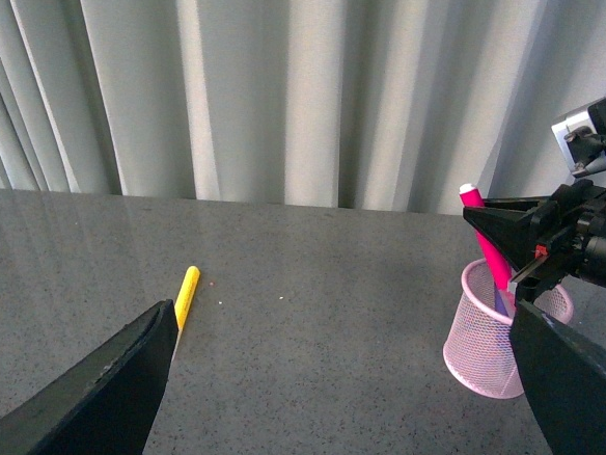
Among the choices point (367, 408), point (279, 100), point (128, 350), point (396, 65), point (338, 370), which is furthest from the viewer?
point (279, 100)

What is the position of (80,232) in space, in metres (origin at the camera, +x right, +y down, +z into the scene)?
(-0.314, 0.007, 0.580)

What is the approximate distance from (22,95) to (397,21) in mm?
516

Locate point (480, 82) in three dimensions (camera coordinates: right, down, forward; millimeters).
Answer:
(245, -199, 569)

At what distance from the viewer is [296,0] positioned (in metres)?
0.516

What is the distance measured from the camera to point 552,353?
3.32 inches

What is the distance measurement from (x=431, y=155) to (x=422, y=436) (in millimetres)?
440

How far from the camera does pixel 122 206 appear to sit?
650 mm

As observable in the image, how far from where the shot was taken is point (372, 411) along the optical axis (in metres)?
0.356

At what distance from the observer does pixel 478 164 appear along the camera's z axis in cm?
62.0

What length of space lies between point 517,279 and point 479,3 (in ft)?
1.362

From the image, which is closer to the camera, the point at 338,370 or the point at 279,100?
the point at 338,370

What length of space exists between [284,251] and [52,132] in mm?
391

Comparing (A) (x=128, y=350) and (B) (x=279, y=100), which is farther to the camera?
(B) (x=279, y=100)

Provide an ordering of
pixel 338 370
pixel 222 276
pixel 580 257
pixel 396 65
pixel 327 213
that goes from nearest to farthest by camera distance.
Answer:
pixel 580 257 → pixel 338 370 → pixel 222 276 → pixel 396 65 → pixel 327 213

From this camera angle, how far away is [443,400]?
36.8 centimetres

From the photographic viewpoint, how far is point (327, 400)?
36.3cm

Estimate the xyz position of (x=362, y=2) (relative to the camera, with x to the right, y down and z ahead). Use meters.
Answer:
(0.077, -0.292, 0.537)

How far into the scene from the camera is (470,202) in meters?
0.316

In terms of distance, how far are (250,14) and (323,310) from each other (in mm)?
388

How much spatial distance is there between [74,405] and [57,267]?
0.522 meters

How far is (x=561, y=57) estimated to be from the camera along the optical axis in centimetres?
56.0

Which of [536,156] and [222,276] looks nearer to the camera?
[222,276]
